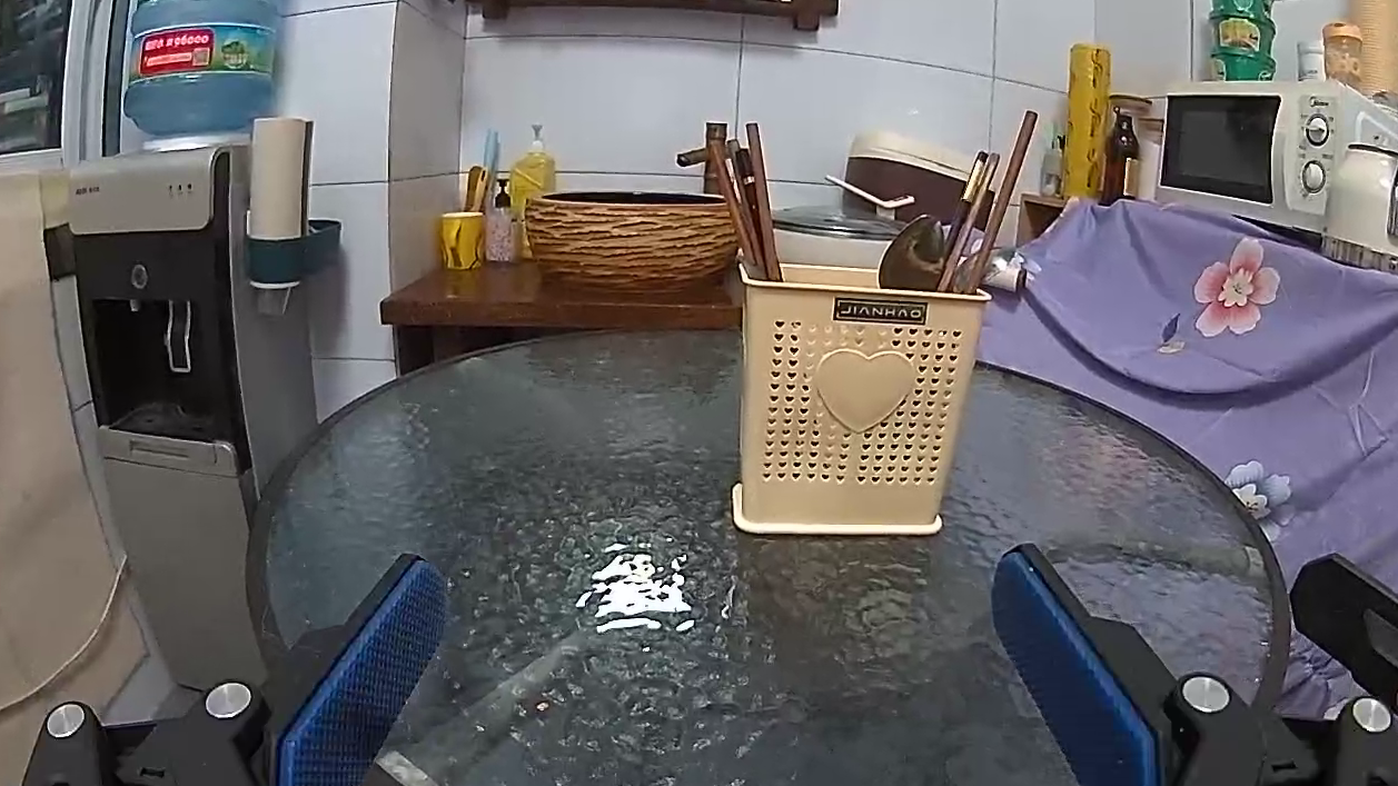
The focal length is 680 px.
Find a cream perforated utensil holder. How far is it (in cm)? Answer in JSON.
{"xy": [850, 407], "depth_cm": 38.2}
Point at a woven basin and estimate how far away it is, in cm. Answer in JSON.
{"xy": [633, 235], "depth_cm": 100.7}
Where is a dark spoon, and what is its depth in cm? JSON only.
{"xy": [913, 257], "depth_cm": 35.7}
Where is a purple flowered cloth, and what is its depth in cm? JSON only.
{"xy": [1278, 324], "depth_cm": 69.9}
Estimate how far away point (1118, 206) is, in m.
1.122
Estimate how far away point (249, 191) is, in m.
0.751
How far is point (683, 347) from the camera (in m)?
0.796
